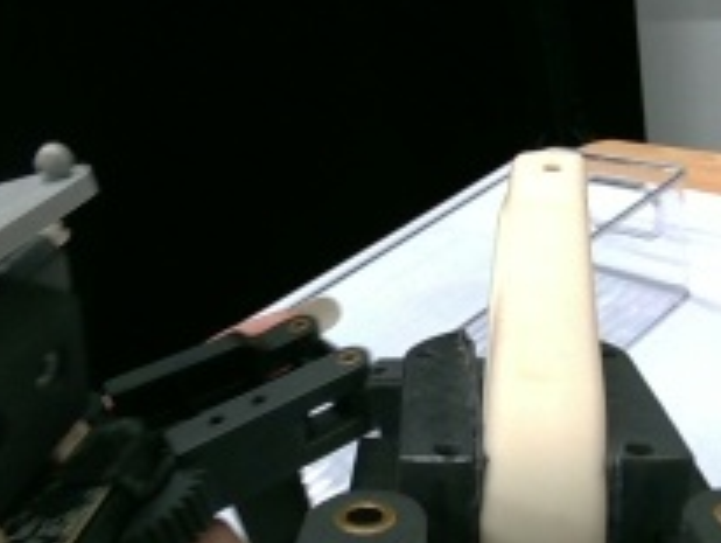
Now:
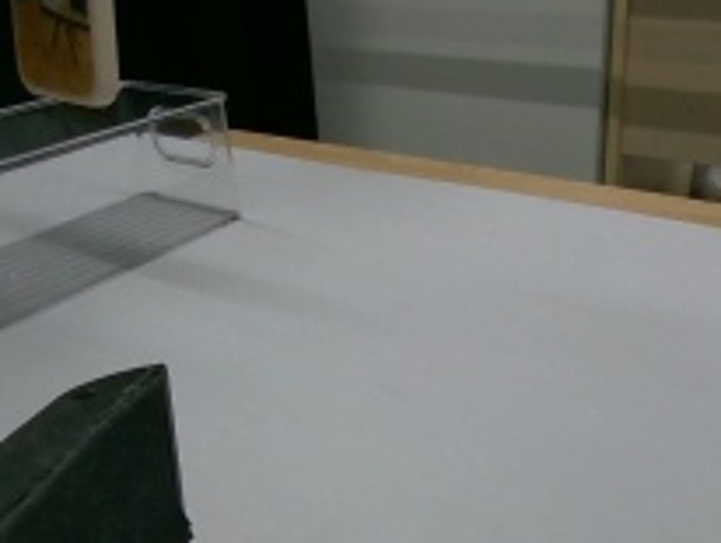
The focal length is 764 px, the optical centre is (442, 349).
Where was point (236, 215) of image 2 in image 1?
[686, 292]
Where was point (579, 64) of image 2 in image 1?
out of view
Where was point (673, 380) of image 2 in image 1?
out of view
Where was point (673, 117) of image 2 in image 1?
out of view
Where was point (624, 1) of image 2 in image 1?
out of view
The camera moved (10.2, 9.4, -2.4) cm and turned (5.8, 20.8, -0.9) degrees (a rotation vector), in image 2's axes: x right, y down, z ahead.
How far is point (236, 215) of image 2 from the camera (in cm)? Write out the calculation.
Same point in image 1: (686, 292)
Lens distortion: small
Without the rotation = (686, 292) rotated by (-5.8, -20.8, 0.9) degrees = (401, 373)
Shift in x = 401 - 236 = 165 px
Pixels from centre = 401 - 442 = -41 px
Depth = (focal length * move right - pixels from centre * move ahead) / shift = (764 * 10.2 - (-41) * (-2.4)) / 165 = (7792.8 - 98.4) / 165 = 7694.4 / 165 = 46.6 cm
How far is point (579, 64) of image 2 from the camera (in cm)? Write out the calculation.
Same point in image 1: out of view, so can't triangulate
Estimated depth ~ 147.3 cm
